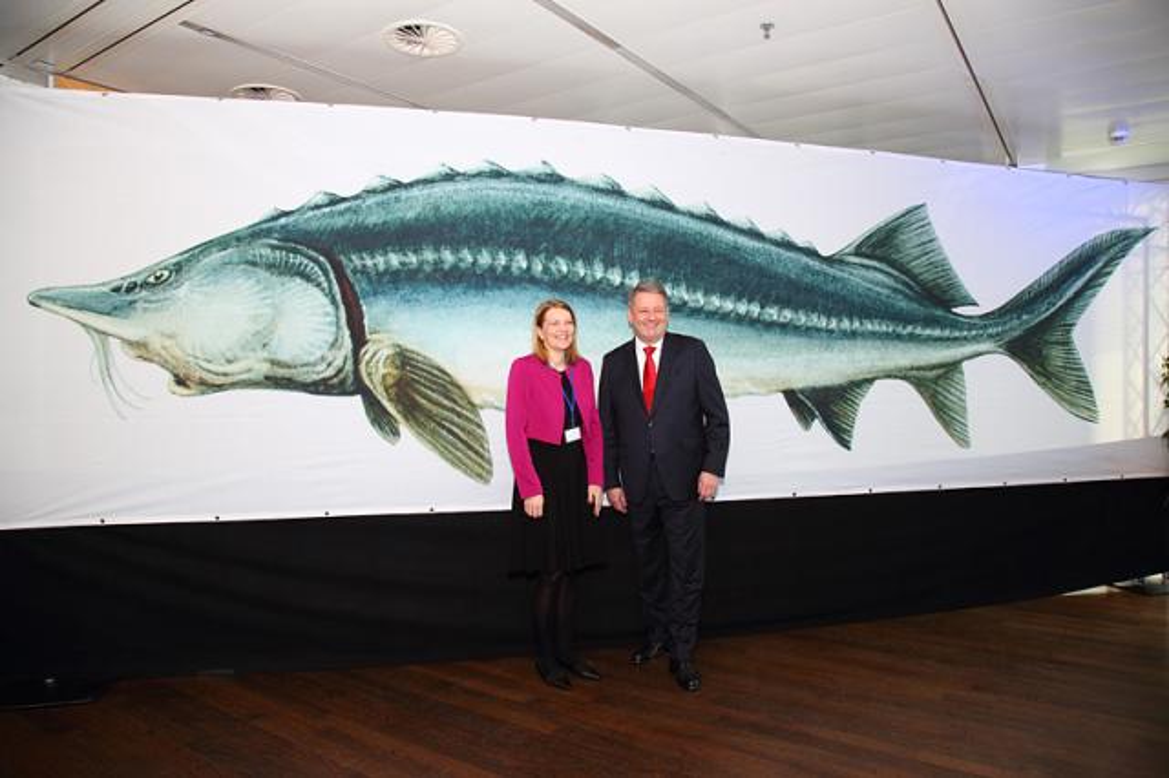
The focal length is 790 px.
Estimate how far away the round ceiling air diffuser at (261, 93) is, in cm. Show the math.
Edge pixels: (229, 92), (300, 96)
Actual size ≈ 35.8 cm
Apparent size = √((300 - 229)² + (96 - 92)²) = 71 px
Distance from the camera = focal length · actual size / apparent size = 790 · 35.8 / 71 = 398.3 cm
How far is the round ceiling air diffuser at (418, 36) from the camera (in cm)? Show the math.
Edge pixels: (385, 38), (459, 38)
Actual size ≈ 31.3 cm
Apparent size = 459 - 385 = 74 px
Distance from the camera = focal length · actual size / apparent size = 790 · 31.3 / 74 = 334.1 cm
